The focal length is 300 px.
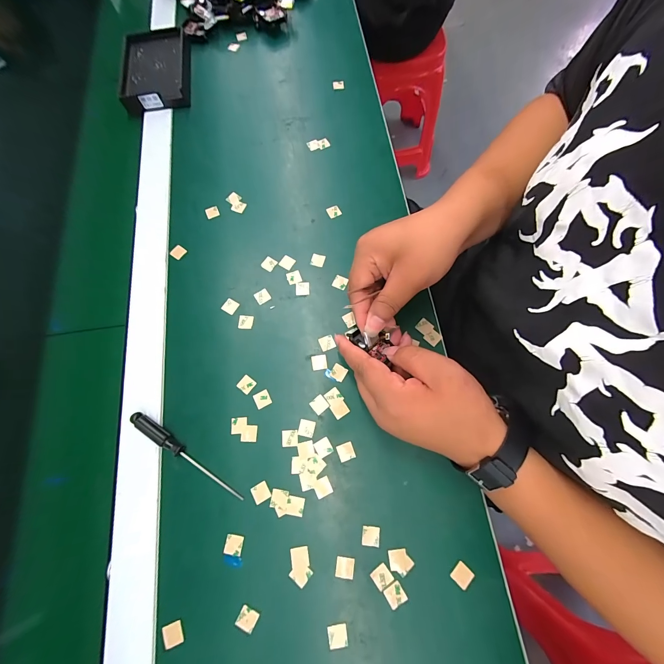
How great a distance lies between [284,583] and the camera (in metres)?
0.26

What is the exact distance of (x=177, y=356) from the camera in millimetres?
314

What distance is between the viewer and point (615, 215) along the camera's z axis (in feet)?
0.58

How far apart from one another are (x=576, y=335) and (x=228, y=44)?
2.038ft

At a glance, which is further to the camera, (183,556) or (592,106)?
(183,556)

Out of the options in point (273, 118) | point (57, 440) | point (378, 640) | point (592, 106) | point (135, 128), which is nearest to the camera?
point (592, 106)

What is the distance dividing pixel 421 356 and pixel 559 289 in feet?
0.36

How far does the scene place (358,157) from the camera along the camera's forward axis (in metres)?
0.40

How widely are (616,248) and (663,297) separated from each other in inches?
1.59

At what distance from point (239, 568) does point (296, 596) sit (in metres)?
0.05

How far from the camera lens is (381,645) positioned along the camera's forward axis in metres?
0.24

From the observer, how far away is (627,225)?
0.17m

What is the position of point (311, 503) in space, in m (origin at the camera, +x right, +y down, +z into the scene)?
(-0.019, 0.158, 0.275)

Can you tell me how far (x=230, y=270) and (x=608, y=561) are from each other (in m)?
0.41

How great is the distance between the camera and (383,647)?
9.43 inches

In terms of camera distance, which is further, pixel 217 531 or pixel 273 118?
pixel 273 118

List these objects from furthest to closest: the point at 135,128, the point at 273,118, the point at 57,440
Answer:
the point at 57,440, the point at 135,128, the point at 273,118

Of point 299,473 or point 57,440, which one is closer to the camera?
point 299,473

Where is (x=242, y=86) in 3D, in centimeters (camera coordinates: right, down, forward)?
(-13.2, -36.4, 44.0)

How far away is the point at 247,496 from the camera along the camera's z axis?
0.28m

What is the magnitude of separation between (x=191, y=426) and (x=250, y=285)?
0.16m

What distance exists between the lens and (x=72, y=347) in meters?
0.77

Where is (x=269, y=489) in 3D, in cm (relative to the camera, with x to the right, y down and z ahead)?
(-5.9, 14.8, 27.9)
